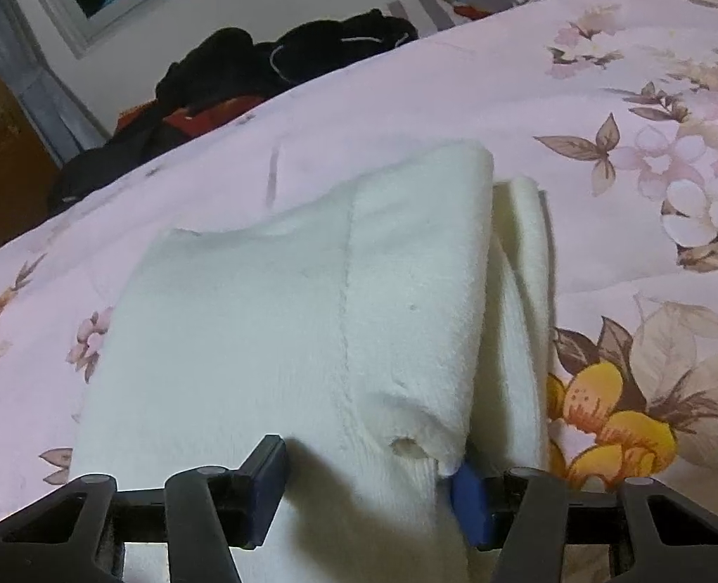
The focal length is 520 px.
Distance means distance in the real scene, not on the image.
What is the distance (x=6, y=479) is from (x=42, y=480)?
4.6cm

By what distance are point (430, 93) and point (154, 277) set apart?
9.29 inches

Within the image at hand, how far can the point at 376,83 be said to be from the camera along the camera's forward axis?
401 mm

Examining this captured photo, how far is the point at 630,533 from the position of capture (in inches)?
2.62

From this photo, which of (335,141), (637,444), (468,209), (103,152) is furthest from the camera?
(103,152)

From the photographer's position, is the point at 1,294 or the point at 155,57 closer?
the point at 1,294

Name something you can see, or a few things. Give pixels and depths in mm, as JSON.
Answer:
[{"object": "floral bedsheet", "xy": [717, 117], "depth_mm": 228}]

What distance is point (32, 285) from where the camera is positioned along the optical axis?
433 millimetres

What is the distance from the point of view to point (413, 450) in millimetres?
130

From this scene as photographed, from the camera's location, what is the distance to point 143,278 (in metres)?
0.235

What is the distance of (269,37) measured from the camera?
1.742m

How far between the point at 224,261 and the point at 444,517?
0.141 metres

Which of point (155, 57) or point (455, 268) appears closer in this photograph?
point (455, 268)

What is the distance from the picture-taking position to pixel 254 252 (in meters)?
0.212

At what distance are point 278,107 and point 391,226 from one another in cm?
32.1

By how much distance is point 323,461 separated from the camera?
13.9cm

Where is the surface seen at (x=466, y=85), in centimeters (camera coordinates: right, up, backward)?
(7.6, 14.7, -34.9)

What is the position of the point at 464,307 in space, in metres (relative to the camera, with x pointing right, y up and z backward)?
(0.030, -0.004, -0.147)
